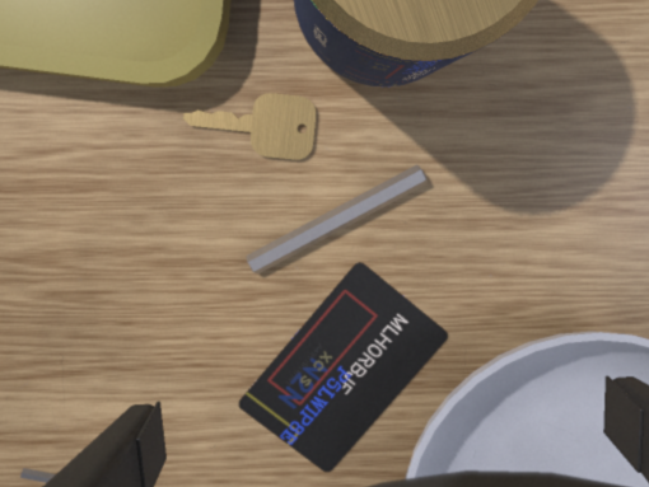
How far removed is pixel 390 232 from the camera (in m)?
0.30

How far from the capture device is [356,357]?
304mm

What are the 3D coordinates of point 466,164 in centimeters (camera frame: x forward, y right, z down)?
(29.2, 6.1, -3.4)

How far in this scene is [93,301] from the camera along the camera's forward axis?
0.978 feet

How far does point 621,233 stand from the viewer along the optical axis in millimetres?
298

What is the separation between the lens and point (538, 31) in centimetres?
28.4

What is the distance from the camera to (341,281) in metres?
0.30

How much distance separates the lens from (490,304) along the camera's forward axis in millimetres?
302

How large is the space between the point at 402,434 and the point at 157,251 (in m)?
0.14

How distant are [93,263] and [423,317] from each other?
14.5cm

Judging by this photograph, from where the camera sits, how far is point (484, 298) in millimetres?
301

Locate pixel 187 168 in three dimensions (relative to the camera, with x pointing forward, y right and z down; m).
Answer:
(0.290, -0.058, -0.032)

